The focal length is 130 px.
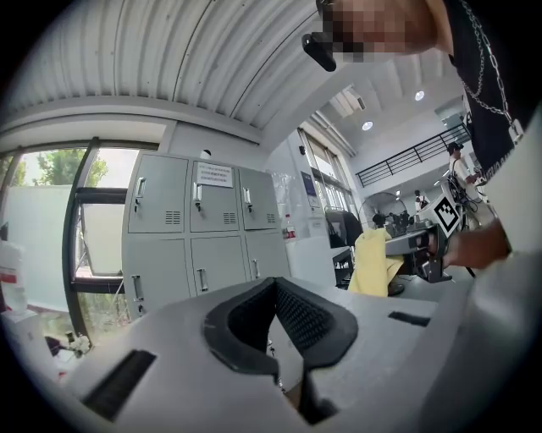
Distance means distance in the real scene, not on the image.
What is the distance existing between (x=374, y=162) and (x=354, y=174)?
108.2cm

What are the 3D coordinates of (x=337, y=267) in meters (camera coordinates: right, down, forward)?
(1.150, 0.926, 1.998)

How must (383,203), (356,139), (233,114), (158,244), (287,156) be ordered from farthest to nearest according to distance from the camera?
(356,139)
(383,203)
(287,156)
(233,114)
(158,244)

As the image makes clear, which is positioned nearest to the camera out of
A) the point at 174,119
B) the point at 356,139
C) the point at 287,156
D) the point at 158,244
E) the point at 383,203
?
the point at 158,244

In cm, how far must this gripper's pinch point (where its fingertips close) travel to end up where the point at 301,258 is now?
84.4

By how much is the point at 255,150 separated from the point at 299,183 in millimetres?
881

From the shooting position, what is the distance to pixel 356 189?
4.758 metres

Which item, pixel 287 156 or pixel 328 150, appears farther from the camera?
pixel 328 150

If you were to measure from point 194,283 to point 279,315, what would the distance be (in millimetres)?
596

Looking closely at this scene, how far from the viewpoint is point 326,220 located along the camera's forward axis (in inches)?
89.51

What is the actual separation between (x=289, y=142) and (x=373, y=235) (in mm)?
2607

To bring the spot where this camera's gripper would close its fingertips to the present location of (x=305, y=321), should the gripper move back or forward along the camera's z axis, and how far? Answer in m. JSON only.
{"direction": "back", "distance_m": 0.047}

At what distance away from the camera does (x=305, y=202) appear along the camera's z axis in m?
2.020

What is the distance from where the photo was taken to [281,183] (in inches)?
46.96

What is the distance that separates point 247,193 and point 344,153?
6374mm

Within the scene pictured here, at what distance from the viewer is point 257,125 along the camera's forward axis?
164.3cm

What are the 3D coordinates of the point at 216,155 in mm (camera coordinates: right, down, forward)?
(-615, -668, 1288)

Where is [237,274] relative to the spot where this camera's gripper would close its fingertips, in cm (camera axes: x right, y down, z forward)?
(-18.9, 26.6, 52.5)

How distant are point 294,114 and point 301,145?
1.283 m

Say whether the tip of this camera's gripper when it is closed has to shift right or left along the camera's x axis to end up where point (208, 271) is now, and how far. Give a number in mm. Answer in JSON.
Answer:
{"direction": "left", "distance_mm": 313}

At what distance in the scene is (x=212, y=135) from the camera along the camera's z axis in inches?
51.99

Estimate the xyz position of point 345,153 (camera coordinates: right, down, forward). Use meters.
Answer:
(3.607, -2.986, 5.353)

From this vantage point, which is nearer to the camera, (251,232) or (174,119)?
(251,232)

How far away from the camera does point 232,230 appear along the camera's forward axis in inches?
27.45

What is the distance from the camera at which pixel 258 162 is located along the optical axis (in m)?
1.652

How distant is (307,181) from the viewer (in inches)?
89.54
